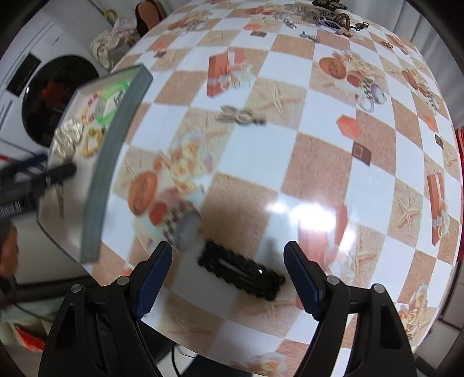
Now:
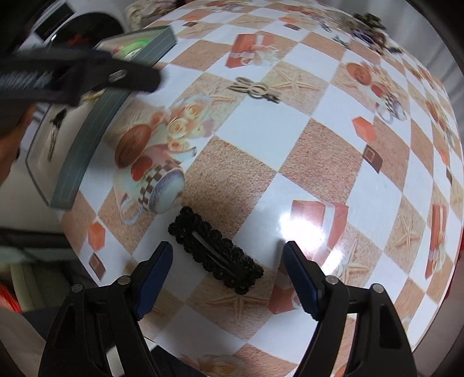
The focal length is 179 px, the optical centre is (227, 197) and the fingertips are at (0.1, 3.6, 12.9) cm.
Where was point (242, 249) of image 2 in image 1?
[264, 265]
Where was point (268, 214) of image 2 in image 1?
[279, 230]
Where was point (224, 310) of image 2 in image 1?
[260, 316]
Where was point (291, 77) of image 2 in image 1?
[271, 93]
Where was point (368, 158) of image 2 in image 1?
[357, 155]
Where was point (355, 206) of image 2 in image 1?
[353, 203]
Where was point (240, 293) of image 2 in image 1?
[270, 299]
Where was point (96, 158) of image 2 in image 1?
[111, 210]
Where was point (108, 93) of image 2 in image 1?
[103, 145]
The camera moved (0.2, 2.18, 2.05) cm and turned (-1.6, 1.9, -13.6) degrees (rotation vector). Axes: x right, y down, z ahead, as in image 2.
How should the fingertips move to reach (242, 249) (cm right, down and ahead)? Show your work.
In image 1: (264, 265)
Lens distortion: too large to triangulate
Depth by eye ≈ 13.2 cm
Right of the camera = (x - centre x) * depth / focal length = (242 - 227) * 13.2 / 179 = 1.1 cm
Down from the camera = (y - centre y) * depth / focal length = (249 - 197) * 13.2 / 179 = 3.8 cm
From the fingertips = (right, down, depth) - fingertips = (1.1, 3.8, 13.2) - (0.1, 3.6, 12.9) = (1.0, 0.2, 0.3) cm
Between the fingers? yes
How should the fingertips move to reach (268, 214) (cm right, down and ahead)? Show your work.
In image 1: (279, 230)
Lens distortion: too large to triangulate
Depth by eye ≈ 13.4 cm
Right of the camera = (x - centre x) * depth / focal length = (268 - 227) * 13.4 / 179 = 3.1 cm
Down from the camera = (y - centre y) * depth / focal length = (214 - 197) * 13.4 / 179 = 1.3 cm
From the fingertips = (right, down, depth) - fingertips = (3.1, 1.3, 13.4) - (0.1, 3.6, 12.9) = (3.0, -2.3, 0.5) cm
Between the fingers? no
